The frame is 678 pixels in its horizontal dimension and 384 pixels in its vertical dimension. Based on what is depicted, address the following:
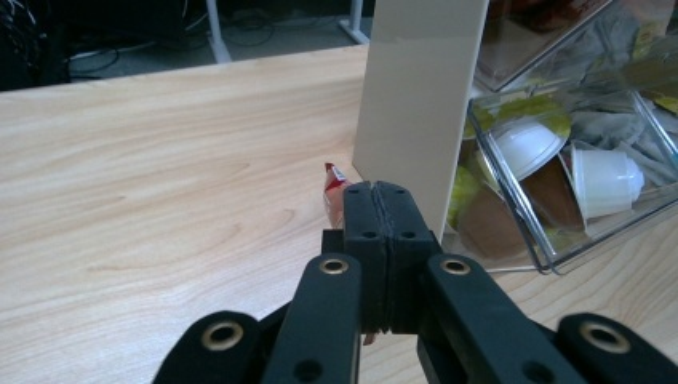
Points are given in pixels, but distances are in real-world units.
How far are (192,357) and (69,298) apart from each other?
22.0 centimetres

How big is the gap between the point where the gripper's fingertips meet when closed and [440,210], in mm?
115

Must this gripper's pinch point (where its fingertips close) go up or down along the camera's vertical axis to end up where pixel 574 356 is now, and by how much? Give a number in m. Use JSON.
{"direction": "down", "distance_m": 0.018}

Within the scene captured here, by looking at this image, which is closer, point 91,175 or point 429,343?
point 429,343

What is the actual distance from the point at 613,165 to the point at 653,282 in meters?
0.114

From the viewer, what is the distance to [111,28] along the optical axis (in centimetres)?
150.3

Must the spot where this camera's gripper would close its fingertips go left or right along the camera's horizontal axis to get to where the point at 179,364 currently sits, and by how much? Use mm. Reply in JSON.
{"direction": "left", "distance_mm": 33}

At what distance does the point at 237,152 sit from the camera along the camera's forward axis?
31.1 centimetres

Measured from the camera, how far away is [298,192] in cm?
28.7

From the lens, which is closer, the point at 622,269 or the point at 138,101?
the point at 622,269

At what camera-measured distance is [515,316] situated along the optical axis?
5.8 centimetres

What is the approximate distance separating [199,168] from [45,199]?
0.110 metres

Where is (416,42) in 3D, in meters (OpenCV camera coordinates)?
(0.043, -0.083, 0.192)

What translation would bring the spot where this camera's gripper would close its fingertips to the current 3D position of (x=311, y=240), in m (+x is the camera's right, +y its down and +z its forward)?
(-0.031, 0.028, 0.144)

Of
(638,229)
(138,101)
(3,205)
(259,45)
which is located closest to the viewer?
(638,229)

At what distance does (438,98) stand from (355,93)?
21.5 centimetres

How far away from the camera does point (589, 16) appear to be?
5.08 inches

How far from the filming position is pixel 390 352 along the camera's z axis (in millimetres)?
211

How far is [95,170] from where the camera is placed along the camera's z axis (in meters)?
0.281

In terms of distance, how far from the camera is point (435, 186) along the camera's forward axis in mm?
213

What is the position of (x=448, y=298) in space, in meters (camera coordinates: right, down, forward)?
(0.020, 0.019, 0.064)

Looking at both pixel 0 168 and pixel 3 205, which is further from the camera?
pixel 0 168

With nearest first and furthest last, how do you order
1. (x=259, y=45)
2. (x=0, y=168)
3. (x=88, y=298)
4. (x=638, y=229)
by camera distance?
(x=638, y=229) < (x=88, y=298) < (x=0, y=168) < (x=259, y=45)

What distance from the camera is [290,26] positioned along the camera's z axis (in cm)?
194.7

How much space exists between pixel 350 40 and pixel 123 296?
1.911m

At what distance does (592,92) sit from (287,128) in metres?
0.255

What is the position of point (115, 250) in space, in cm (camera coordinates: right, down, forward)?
(-15.3, 4.0, 23.7)
